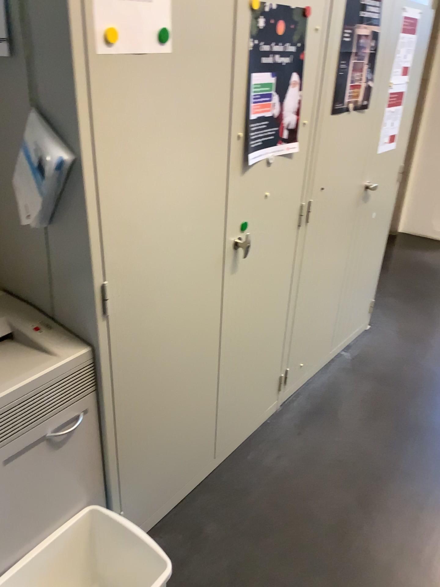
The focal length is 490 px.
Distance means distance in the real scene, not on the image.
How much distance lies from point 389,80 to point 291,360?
4.26 feet

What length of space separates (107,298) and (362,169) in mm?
1502

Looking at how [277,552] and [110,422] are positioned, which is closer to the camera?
[110,422]

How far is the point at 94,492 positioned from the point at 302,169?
1.28m

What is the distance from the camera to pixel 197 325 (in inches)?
61.3

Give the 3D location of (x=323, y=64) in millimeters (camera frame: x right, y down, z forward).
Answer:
(362, -774, 1693)

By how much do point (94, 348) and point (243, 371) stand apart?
802 mm

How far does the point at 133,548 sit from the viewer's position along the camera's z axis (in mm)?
1345

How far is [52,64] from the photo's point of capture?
1.00m

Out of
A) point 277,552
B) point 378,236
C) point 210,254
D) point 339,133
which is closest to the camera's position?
point 210,254

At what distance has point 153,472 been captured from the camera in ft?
5.31

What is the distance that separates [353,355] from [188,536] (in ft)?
4.70

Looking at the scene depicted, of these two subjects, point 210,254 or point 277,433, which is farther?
point 277,433

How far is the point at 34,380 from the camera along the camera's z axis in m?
1.12

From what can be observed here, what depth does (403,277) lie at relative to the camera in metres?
3.76

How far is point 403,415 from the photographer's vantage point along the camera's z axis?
2.29m

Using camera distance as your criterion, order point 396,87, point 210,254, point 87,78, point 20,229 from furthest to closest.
point 396,87 > point 210,254 > point 20,229 > point 87,78

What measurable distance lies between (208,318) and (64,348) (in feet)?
1.69

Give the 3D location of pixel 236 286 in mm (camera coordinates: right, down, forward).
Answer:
(58, -2, 1674)

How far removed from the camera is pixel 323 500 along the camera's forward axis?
6.00 ft

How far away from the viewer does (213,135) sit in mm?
1327

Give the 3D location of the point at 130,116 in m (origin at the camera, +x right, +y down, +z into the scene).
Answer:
(-0.20, -0.38, 1.08)

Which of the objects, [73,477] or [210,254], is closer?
[73,477]
